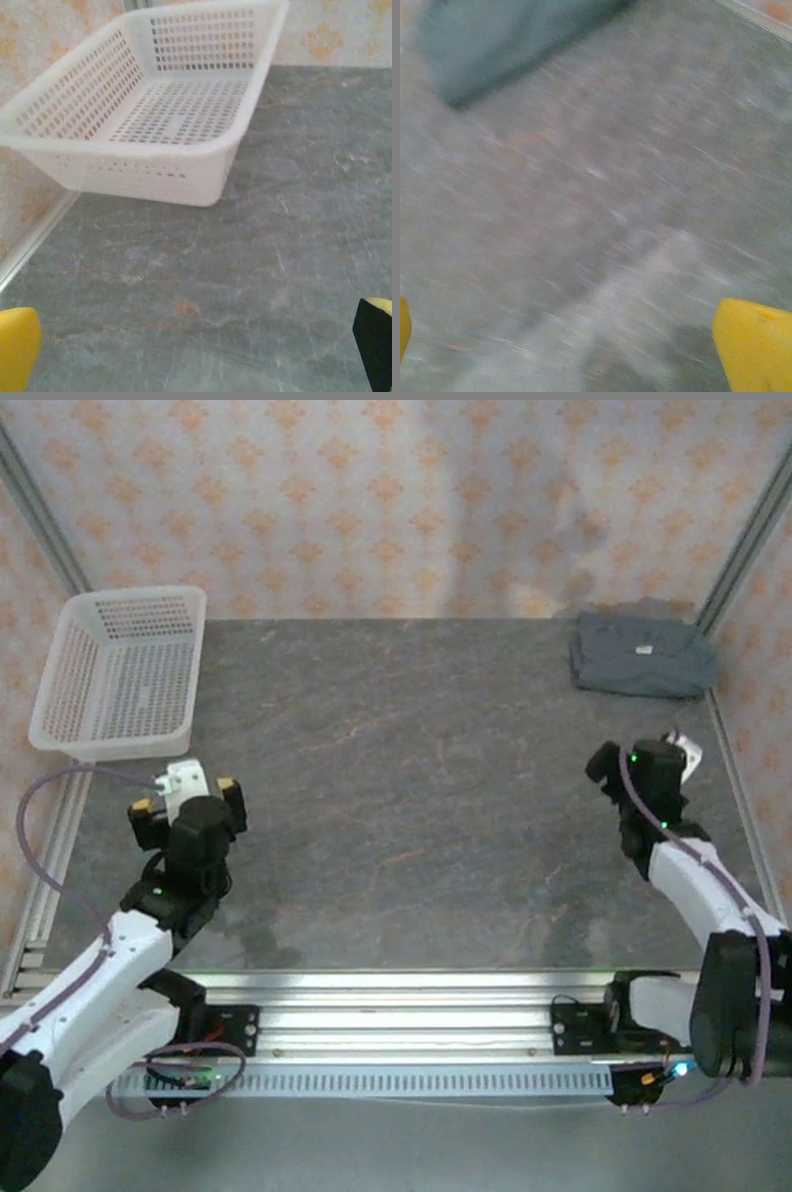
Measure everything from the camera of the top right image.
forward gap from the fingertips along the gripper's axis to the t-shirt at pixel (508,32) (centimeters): 27.1
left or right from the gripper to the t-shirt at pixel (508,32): left
